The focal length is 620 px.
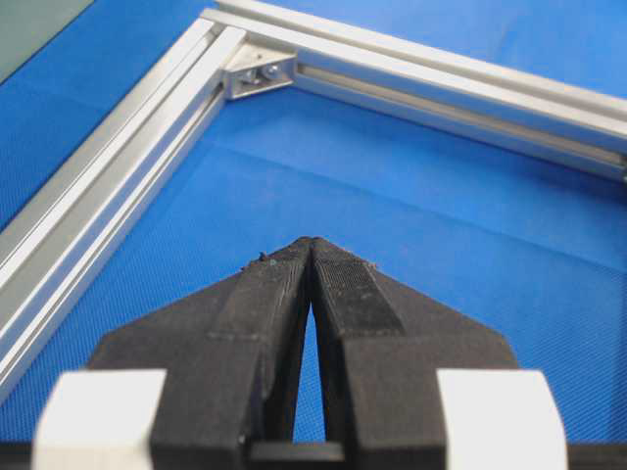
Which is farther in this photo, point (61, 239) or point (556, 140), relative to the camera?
point (556, 140)

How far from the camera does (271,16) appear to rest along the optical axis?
13.94 inches

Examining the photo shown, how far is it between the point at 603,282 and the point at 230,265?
165mm

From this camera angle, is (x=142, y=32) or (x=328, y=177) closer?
(x=328, y=177)

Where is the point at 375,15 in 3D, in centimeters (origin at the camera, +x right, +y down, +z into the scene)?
(4.8, -14.0, 40.4)

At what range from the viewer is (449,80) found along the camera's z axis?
32.2 cm

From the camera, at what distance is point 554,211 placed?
0.30m

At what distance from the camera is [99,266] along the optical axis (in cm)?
26.2

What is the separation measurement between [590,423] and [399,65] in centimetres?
19.5

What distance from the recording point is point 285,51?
0.34 meters

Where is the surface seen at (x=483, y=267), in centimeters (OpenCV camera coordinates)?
(8.1, 1.6, 27.7)

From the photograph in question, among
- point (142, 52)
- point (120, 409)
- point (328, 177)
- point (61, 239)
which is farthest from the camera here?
point (142, 52)

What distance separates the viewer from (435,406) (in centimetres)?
6.4

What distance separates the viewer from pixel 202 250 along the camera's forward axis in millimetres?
275

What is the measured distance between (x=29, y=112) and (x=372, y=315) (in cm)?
29.5

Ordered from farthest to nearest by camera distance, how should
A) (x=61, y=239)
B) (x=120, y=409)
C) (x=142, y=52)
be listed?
(x=142, y=52)
(x=61, y=239)
(x=120, y=409)

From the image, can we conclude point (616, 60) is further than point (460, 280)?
Yes

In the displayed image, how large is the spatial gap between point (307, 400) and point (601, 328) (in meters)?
0.13

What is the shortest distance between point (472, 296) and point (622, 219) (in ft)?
0.31

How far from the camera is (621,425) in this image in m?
0.23

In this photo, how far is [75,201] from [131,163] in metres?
0.03

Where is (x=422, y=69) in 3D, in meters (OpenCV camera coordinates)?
(0.063, -0.086, 0.329)

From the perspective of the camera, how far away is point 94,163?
27.4 centimetres
